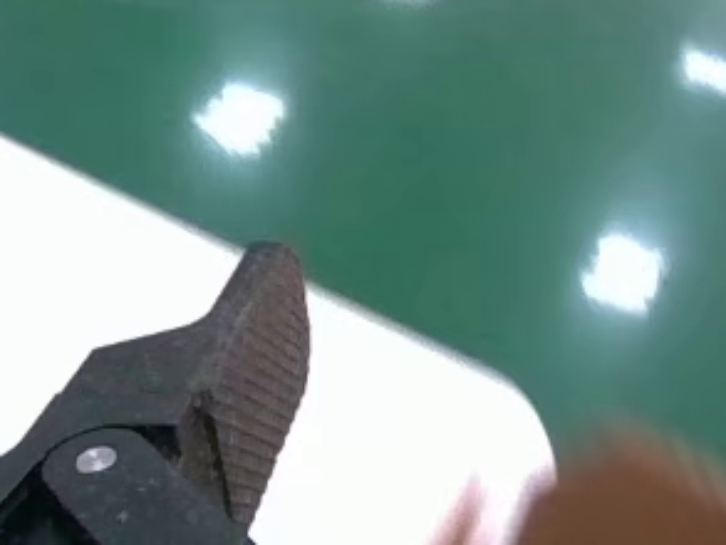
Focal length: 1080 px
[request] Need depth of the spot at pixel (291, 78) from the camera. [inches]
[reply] I'd say 30.1 in.
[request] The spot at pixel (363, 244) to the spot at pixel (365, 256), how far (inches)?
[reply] I get 0.4 in.
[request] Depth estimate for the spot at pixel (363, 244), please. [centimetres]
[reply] Approximately 66.9 cm.
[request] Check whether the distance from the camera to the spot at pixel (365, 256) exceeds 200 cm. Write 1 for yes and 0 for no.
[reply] 0
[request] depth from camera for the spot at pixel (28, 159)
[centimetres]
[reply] The camera is 68.7 cm from the spot at pixel (28, 159).
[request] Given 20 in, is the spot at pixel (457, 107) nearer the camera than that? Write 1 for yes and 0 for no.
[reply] 0
